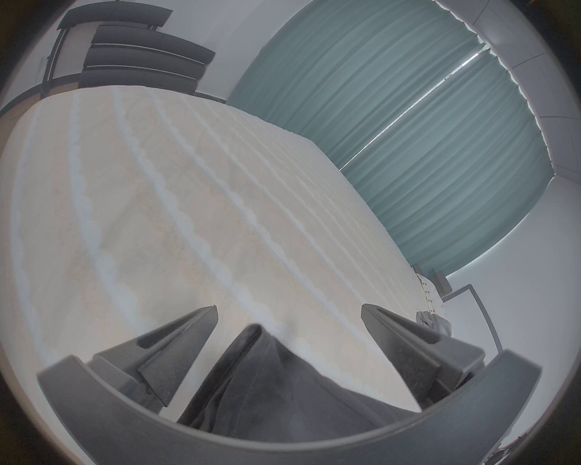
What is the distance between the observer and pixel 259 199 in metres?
0.239

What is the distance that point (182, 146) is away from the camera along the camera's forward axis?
0.185 m

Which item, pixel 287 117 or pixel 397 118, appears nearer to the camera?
pixel 397 118

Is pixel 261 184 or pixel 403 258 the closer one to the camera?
pixel 261 184

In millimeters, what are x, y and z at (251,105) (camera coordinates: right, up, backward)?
(-462, 1551, -1555)

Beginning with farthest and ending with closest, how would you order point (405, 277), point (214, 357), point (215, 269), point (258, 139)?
1. point (405, 277)
2. point (258, 139)
3. point (215, 269)
4. point (214, 357)

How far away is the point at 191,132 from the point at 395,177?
62.32 inches

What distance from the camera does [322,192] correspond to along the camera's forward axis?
478 millimetres

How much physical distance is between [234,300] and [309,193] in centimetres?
32.9

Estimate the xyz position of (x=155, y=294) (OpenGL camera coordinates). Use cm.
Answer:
(-10.0, -4.5, -8.9)

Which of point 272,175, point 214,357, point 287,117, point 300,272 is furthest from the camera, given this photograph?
point 287,117

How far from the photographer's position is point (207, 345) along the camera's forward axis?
0.095 meters

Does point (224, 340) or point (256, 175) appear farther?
point (256, 175)

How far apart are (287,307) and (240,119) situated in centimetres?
51.3

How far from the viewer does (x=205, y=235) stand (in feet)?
0.480

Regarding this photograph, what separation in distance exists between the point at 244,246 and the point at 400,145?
163.1 cm

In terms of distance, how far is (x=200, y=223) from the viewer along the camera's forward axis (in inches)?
5.85

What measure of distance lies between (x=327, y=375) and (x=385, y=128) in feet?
5.592

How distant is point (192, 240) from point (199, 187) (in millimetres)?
75

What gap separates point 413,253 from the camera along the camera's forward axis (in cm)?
142.4

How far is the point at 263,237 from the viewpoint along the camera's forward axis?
0.201 metres

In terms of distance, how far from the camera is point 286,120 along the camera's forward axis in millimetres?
1471

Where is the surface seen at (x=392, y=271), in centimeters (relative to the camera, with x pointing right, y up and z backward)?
(42.2, -15.9, -56.4)
